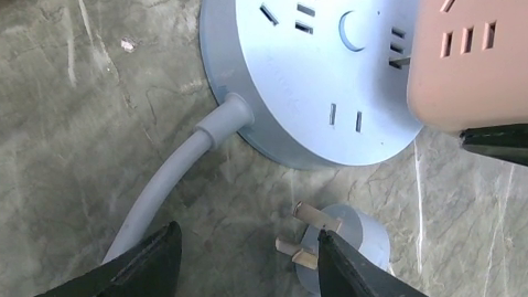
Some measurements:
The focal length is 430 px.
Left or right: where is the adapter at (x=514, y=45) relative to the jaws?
Right.

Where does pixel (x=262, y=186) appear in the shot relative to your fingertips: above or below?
Above.

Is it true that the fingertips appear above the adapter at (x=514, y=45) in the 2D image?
No.

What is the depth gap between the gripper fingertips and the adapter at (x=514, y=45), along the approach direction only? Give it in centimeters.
About 2.1 centimeters.

